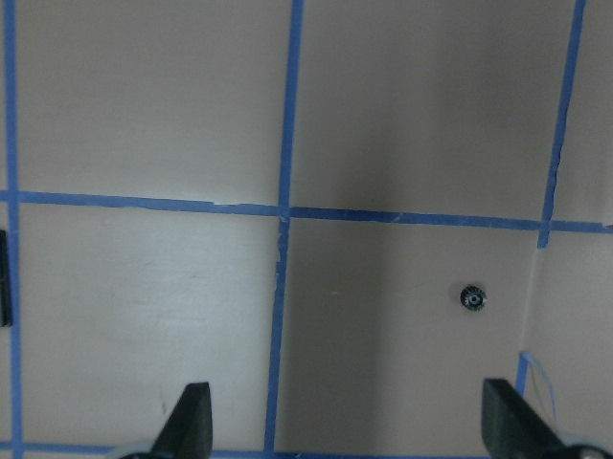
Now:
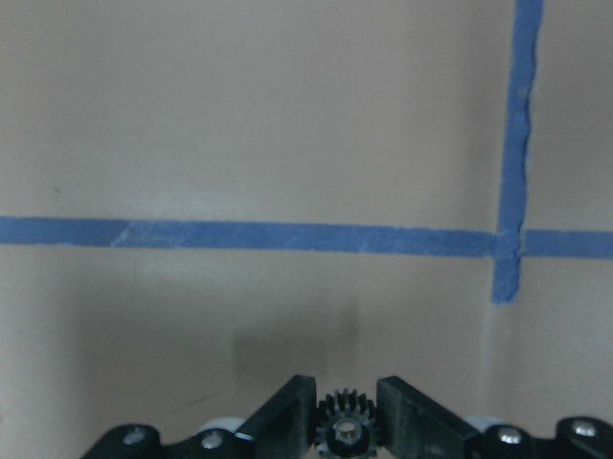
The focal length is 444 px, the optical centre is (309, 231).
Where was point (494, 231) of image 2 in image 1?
[540, 220]
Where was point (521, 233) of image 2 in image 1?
[550, 221]
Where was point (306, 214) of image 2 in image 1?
[469, 212]
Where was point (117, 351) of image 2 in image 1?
[389, 264]
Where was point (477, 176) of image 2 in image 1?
[535, 199]
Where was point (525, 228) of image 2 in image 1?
[552, 219]
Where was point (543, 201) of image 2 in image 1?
[559, 209]
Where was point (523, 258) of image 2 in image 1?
[550, 231]
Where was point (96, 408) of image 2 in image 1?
[378, 287]
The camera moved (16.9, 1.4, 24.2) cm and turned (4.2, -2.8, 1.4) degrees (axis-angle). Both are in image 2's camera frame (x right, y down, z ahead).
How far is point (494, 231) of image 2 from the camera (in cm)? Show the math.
Same point in image 1: (540, 220)
Lens distortion: small
Without the rotation = (540, 220) rotated by (-4.2, 2.8, -1.4) degrees = (568, 247)
Parallax in x = 568 - 494 = 74 px
Pixels from centre = 568 - 309 = 259 px
Depth = (focal length · move right - pixels from centre · move ahead) / parallax = (444 · 16.9 - 259 · 24.2) / 74 = (7503.6 - 6267.8) / 74 = 1235.8 / 74 = 16.7 cm
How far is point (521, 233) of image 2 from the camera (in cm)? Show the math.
Same point in image 1: (550, 221)
Lens distortion: small
Without the rotation = (550, 221) rotated by (-4.2, 2.8, -1.4) degrees = (579, 247)
Parallax in x = 579 - 521 = 58 px
Pixels from centre = 579 - 309 = 270 px
Depth = (focal length · move right - pixels from centre · move ahead) / parallax = (444 · 16.9 - 270 · 24.2) / 58 = (7503.6 - 6534) / 58 = 969.6 / 58 = 16.7 cm
